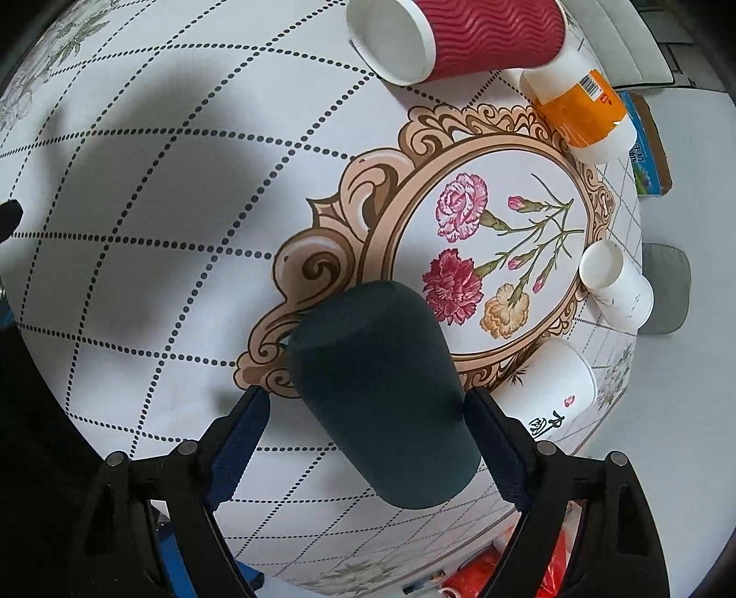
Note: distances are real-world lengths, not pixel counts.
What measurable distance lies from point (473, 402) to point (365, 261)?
0.088m

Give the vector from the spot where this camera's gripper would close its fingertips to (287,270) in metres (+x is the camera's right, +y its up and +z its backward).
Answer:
(-0.040, 0.057, -0.007)

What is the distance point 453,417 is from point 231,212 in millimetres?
139

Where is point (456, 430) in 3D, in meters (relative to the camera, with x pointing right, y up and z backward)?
(0.041, -0.053, -0.115)

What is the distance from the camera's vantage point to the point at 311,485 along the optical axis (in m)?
0.176

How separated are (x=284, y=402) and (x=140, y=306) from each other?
9.7 centimetres

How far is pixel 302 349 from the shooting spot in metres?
0.103

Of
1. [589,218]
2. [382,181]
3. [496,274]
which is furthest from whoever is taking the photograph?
[589,218]

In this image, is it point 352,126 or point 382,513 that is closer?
point 352,126

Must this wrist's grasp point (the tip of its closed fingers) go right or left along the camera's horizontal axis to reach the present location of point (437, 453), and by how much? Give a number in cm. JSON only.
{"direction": "right", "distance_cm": 3.1}

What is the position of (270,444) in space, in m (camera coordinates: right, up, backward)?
(-0.060, -0.082, -0.157)

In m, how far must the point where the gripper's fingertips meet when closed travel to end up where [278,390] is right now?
0.055

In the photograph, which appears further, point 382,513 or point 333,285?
point 382,513

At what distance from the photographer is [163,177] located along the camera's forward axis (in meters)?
0.101

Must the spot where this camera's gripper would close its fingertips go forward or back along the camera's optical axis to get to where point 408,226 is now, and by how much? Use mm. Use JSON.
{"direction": "forward", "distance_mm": 22}

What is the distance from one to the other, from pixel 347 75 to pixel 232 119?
67mm

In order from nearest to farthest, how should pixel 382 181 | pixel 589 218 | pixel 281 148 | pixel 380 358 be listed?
1. pixel 380 358
2. pixel 281 148
3. pixel 382 181
4. pixel 589 218

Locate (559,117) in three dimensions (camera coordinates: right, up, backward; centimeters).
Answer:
(14.9, 15.0, -14.0)

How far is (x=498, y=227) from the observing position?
172 mm

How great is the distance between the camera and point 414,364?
0.102 meters

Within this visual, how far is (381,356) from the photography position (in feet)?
0.318

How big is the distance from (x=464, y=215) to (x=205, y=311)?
15.7 centimetres

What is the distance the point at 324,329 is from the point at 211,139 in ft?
0.356

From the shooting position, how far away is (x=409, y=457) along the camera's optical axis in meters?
0.111

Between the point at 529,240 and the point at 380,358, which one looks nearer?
the point at 380,358

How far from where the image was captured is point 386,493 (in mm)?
125

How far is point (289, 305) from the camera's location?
14.1cm
